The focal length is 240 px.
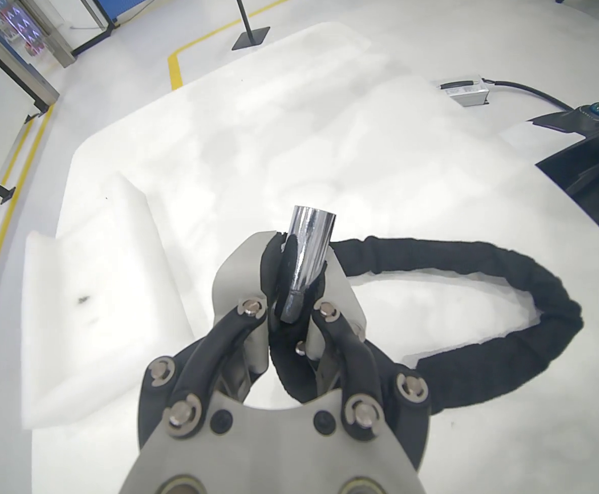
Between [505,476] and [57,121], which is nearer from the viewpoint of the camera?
[505,476]

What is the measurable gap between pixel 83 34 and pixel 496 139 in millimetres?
5550

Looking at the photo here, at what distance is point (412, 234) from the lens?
0.241 meters

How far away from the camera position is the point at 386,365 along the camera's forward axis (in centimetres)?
8.1

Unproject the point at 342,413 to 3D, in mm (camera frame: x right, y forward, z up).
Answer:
(11, 61, -43)

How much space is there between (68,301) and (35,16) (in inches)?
203.95

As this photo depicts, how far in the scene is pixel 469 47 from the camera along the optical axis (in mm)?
1376

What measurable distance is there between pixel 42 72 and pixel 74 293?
17.421 feet

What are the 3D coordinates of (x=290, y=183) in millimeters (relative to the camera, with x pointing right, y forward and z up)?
(-11, 298, 77)

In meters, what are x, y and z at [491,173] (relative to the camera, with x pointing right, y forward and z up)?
(0.195, 0.254, 0.074)

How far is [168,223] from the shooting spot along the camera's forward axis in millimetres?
306

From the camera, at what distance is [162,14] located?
298.9 centimetres

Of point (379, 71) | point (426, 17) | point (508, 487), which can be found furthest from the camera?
point (426, 17)

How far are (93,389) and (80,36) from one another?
550.8 cm

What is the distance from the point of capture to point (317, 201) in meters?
0.278

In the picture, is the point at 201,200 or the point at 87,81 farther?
the point at 87,81

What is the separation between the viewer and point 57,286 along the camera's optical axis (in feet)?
0.860

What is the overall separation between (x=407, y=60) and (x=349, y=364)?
185.3 cm

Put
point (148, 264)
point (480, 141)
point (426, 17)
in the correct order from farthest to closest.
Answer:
point (426, 17)
point (480, 141)
point (148, 264)

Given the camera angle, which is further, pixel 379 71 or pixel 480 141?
pixel 379 71

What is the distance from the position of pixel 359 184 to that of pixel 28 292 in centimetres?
39.9

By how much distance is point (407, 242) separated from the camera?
0.217 m

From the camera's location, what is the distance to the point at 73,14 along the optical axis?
290.4 centimetres
